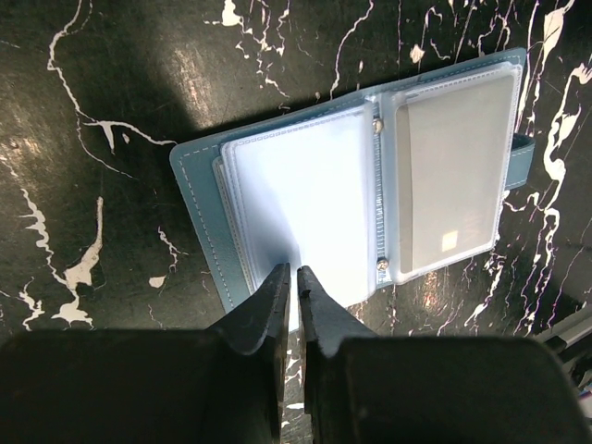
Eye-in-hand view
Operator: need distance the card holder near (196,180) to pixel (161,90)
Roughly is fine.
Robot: 31 mm.
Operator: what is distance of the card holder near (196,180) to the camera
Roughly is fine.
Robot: 126 mm.
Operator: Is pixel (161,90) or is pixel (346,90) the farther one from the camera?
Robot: Pixel (346,90).
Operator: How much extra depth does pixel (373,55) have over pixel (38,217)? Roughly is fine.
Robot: 24 mm.
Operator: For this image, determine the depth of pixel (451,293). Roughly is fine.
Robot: 231 mm.
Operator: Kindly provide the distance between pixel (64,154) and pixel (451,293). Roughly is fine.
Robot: 220 mm.
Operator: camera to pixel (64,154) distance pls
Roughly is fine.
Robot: 108 mm.
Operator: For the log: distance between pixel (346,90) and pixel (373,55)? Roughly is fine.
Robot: 16 mm.
